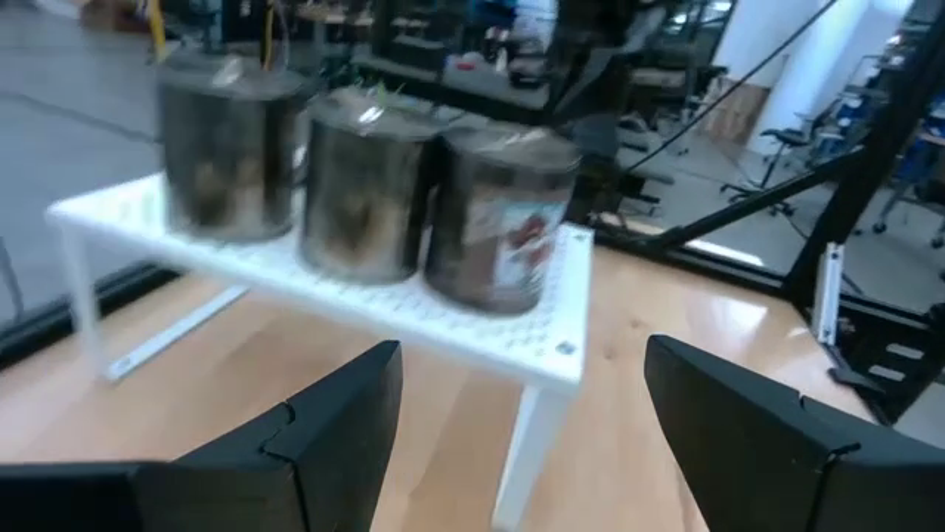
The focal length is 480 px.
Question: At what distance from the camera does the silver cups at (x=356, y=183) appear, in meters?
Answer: Relative to the camera, the silver cups at (x=356, y=183) sits at a depth of 0.242 m.

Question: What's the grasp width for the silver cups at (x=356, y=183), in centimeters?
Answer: The real-world width of the silver cups at (x=356, y=183) is close to 6.5 cm.

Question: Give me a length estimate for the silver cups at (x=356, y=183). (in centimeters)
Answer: The physical length of the silver cups at (x=356, y=183) comes to roughly 10.7 cm.

